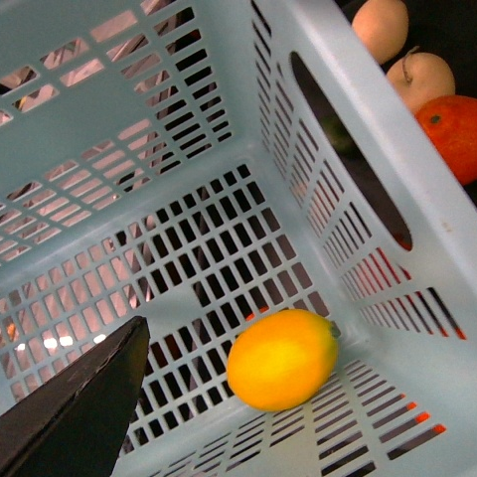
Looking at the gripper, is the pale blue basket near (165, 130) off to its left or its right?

Left

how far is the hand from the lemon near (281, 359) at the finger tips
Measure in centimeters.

17.7 cm

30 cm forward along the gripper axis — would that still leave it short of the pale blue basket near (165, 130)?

Nope

